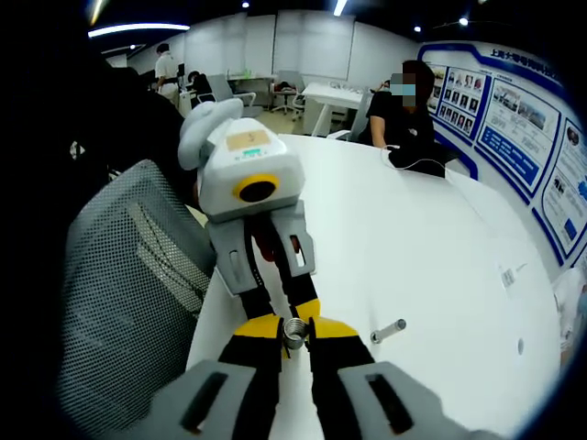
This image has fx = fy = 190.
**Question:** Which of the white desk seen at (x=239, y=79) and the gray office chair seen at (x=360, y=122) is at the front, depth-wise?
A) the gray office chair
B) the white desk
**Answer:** A

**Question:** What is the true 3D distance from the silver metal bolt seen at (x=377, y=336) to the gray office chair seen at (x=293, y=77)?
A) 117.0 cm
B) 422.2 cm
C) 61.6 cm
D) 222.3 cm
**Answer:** B

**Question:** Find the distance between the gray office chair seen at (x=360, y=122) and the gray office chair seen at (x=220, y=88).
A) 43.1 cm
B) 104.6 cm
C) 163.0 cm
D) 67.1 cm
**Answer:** C

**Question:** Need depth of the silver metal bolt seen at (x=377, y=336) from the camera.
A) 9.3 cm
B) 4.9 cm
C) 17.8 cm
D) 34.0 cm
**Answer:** C

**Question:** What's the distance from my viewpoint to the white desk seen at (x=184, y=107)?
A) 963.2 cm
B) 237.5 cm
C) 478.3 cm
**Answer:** B

